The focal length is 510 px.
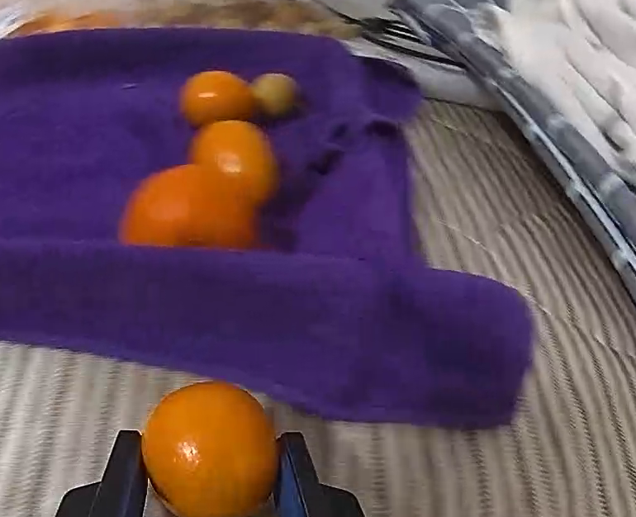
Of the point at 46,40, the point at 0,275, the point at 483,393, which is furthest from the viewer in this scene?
the point at 46,40

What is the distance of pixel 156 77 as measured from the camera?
280mm

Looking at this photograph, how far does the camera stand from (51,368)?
0.459ft

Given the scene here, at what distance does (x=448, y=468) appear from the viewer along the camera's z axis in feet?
0.449

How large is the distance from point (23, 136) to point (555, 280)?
0.268 metres

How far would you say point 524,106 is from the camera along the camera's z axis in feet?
0.832

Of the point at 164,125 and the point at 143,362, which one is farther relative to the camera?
the point at 164,125

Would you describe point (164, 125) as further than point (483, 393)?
Yes

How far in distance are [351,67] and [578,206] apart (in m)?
0.133

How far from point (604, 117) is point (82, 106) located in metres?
0.280

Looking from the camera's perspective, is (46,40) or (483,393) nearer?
(483,393)

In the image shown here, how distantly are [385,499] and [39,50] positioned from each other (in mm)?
308

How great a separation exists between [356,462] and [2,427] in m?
0.104

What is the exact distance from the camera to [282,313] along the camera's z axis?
13.6 centimetres

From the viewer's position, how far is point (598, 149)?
224mm

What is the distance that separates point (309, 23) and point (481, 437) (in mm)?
311

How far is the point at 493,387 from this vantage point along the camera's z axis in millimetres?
150

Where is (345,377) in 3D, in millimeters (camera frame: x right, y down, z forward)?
(8, 33, 140)

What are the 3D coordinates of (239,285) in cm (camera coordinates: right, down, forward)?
(-2.0, 0.7, 13.3)

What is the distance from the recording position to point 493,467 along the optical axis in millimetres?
139

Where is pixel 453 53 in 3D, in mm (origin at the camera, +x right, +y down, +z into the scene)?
(93, -133, 305)

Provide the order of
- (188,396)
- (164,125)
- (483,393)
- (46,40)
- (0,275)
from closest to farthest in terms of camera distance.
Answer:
(188,396) < (0,275) < (483,393) < (164,125) < (46,40)

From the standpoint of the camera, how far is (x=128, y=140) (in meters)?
0.231
